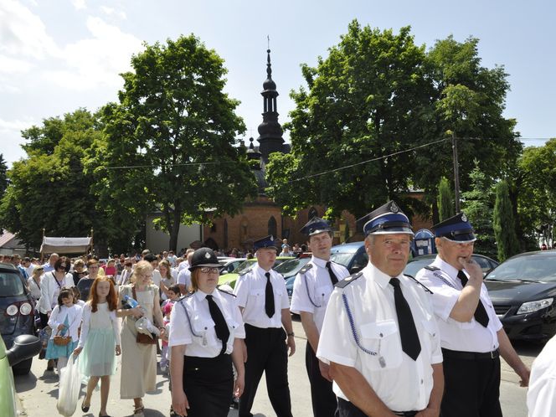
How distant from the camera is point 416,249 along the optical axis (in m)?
18.7

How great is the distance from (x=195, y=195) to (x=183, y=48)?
32.3ft

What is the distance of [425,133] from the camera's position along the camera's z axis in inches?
1143

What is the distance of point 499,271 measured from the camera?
10544 millimetres

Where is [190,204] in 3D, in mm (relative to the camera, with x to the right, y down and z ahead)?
(-5485, -236, 32291)

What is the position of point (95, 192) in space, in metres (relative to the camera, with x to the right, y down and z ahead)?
(-12.04, -1.08, 34.16)

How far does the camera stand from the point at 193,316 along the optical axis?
404 centimetres

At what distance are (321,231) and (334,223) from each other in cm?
3090

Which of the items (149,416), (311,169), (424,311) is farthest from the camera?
(311,169)

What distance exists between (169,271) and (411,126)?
68.5 ft

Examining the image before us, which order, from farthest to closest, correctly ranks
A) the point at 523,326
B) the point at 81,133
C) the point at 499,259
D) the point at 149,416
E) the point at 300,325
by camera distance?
the point at 81,133 → the point at 499,259 → the point at 300,325 → the point at 523,326 → the point at 149,416

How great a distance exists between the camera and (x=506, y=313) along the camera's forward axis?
8.72 m

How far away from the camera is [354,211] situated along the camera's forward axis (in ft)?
107

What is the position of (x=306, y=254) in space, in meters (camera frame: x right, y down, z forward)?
(0.89, 1.44, 15.85)

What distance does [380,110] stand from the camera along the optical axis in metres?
31.3

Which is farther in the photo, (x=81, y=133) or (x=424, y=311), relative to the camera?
(x=81, y=133)

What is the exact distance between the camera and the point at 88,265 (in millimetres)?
11350

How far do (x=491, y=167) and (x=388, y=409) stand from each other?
98.3ft

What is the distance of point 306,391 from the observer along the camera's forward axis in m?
7.04

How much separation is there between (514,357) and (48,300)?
9781 millimetres

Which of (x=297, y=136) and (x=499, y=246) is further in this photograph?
(x=297, y=136)

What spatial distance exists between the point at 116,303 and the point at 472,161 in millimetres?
27204
